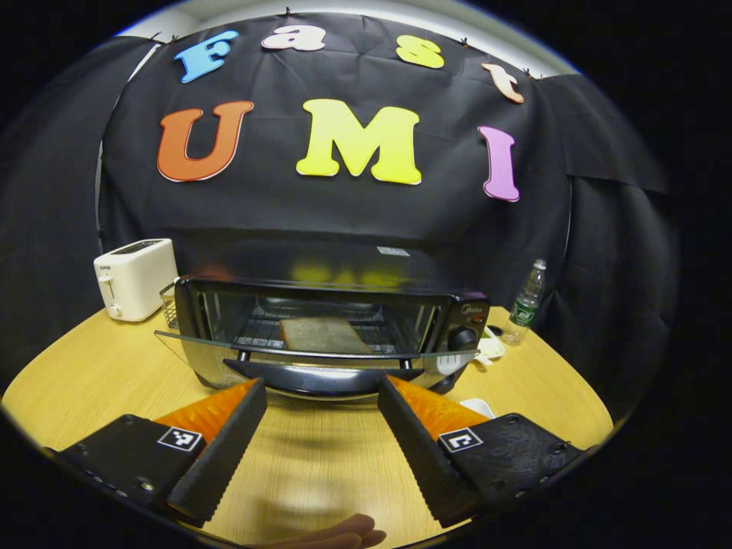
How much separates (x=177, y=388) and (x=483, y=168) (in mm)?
956

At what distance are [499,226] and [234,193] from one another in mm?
821

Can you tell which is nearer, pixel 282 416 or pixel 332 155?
pixel 282 416

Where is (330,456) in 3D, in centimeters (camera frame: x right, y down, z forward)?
(-2.8, 23.4, 20.1)

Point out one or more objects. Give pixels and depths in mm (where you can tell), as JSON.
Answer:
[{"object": "door handle", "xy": [322, 375], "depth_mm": 143}, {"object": "glass door", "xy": [300, 343]}]

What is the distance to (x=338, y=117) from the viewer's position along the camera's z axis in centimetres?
56.1

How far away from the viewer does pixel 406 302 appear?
230 millimetres

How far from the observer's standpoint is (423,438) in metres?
0.076

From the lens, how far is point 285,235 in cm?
61.9

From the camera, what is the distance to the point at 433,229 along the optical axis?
67.9 centimetres

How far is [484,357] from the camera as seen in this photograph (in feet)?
1.306

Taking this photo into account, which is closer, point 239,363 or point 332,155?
point 239,363

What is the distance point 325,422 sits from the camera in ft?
0.833

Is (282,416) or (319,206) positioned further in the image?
(319,206)

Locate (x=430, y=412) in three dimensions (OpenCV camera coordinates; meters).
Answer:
(0.034, 0.075, 0.098)

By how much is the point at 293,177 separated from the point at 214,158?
0.824ft

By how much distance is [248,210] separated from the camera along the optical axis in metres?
0.582

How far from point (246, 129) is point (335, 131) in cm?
25.7
